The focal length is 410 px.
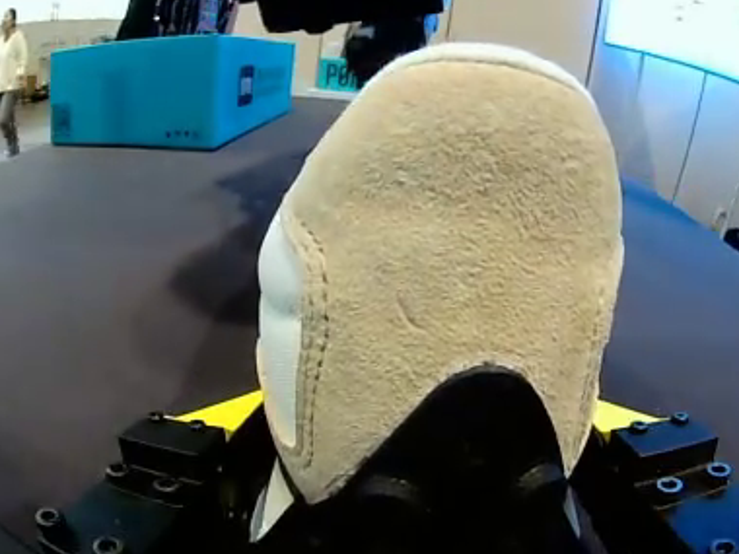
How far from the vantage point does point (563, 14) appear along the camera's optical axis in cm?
166.5

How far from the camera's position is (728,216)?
199.1 cm

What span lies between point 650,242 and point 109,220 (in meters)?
0.48

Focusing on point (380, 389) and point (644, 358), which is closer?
point (380, 389)

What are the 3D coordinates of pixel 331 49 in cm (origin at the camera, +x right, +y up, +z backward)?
(-20.3, 105.2, -171.0)

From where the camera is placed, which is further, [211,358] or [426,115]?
[211,358]

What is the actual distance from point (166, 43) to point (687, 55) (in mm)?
2036

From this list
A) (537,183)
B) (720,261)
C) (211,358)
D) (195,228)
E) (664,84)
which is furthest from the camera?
(664,84)

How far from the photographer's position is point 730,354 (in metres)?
0.18

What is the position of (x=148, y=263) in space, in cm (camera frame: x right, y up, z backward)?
(-13.5, 0.6, -22.5)

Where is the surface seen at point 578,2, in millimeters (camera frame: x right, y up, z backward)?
(1069, 1441, -1602)

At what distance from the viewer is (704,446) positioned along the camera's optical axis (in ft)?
0.19

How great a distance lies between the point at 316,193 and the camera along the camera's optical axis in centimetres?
6.7

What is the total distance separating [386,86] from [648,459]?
84mm

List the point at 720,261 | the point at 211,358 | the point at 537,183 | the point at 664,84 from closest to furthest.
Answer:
the point at 537,183
the point at 211,358
the point at 720,261
the point at 664,84

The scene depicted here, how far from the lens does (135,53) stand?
393mm

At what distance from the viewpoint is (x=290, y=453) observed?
73mm

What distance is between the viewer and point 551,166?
0.192 ft

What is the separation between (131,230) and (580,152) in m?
0.29

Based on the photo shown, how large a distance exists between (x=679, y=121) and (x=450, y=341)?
2698mm

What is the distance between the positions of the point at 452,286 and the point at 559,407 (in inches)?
1.15

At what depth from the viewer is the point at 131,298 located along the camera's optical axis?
193 millimetres

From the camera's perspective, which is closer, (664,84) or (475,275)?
(475,275)
